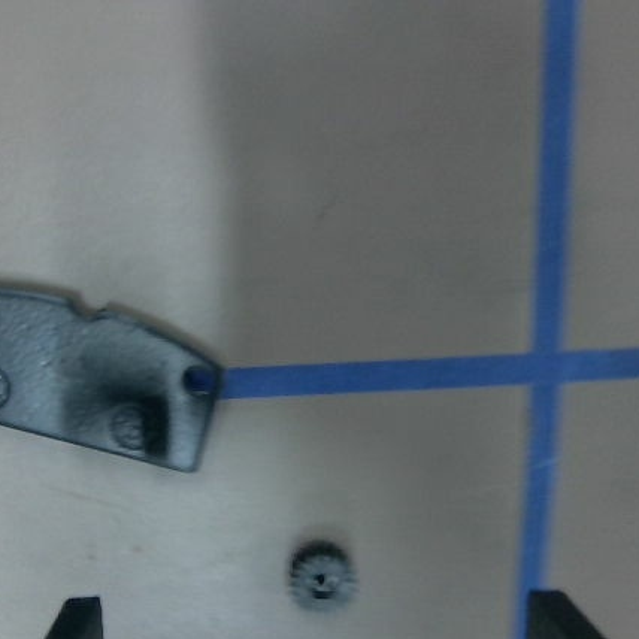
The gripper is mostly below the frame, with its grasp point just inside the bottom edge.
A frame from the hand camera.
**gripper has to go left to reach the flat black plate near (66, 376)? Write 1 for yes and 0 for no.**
1

